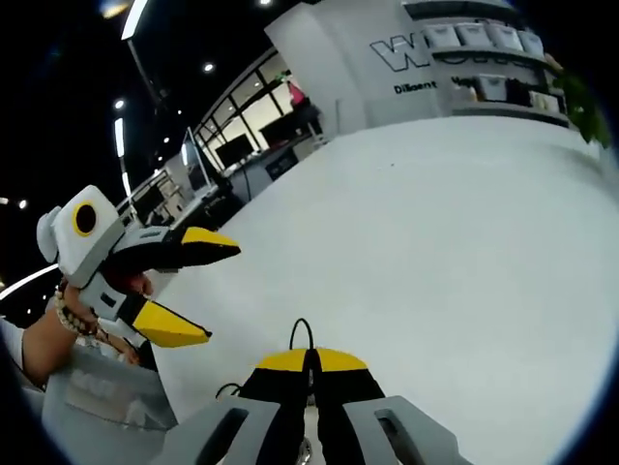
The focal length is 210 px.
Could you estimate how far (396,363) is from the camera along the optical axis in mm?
129

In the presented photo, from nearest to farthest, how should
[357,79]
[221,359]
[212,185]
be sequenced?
[221,359]
[212,185]
[357,79]

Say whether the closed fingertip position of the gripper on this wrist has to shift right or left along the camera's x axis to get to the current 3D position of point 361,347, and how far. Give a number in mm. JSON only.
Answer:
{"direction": "right", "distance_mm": 37}

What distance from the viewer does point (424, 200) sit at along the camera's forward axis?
26.8cm

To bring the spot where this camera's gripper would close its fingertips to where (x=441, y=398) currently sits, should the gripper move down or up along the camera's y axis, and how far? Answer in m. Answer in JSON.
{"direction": "down", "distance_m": 0.043}

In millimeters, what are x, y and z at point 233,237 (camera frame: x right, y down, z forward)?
(-195, -21, 483)

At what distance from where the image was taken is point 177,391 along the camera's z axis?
0.18 meters

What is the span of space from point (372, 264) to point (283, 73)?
3518 mm

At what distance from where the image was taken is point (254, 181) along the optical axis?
1932 mm

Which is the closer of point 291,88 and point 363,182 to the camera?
point 363,182

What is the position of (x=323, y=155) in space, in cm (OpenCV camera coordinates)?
(4.7, -37.3, 78.1)

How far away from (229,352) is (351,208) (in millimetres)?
284

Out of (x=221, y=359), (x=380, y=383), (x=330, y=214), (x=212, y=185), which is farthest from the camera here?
(x=212, y=185)

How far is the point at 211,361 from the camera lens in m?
0.20

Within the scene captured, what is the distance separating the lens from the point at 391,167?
409 mm

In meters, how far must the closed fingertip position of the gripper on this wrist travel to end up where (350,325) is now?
0.06

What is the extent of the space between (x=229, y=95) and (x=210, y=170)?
368.3 cm

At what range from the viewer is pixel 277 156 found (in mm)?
1974

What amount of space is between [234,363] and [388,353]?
0.533 ft

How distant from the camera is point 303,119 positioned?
2066 mm

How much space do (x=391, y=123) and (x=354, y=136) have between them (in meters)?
0.27

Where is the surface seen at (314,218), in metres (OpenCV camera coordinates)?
(0.005, -0.051, 0.368)

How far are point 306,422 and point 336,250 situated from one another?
0.680ft

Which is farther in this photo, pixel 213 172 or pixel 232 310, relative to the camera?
pixel 213 172

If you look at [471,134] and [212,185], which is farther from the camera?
[212,185]

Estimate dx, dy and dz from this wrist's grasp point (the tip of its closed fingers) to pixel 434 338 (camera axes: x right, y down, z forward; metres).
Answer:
(0.093, 0.011, 0.003)

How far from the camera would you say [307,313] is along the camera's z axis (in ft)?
0.69
